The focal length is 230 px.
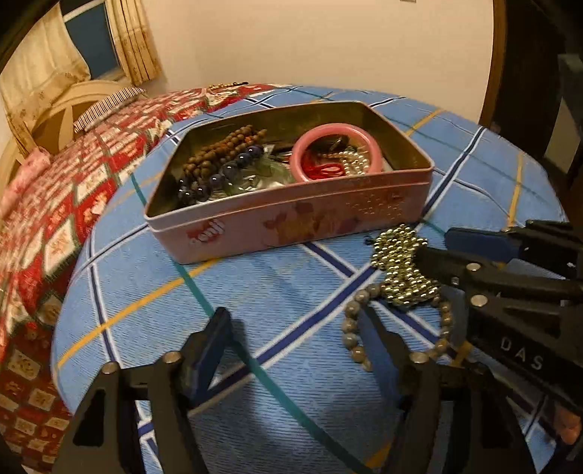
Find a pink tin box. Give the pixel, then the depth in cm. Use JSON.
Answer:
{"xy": [291, 221], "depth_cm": 14.1}

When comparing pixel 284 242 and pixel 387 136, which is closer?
pixel 284 242

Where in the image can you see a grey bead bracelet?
(353, 326)

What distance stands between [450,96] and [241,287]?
1.295 meters

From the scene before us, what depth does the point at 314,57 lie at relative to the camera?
3.636 feet

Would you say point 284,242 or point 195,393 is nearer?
point 195,393

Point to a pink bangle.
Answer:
(334,152)

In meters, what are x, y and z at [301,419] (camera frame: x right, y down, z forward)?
(0.004, 0.085, 0.083)

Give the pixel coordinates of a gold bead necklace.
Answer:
[402, 266]

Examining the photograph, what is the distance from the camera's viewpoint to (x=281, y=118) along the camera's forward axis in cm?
22.9

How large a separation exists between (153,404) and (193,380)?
0.062ft

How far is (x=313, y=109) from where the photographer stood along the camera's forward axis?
22.4 centimetres

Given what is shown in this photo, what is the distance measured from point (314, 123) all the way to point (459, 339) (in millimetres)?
245

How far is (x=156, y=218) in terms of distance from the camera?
12.3 centimetres

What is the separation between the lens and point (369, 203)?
137 mm

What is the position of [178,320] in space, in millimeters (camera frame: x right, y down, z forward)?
(-70, 51, 124)

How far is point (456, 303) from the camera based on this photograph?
111mm

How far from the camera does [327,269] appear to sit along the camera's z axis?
0.141 m

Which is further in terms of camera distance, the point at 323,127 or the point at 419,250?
the point at 323,127

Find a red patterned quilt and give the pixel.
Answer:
(48, 218)

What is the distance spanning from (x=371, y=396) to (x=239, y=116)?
26.3 centimetres

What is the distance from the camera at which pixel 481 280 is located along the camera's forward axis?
0.224ft
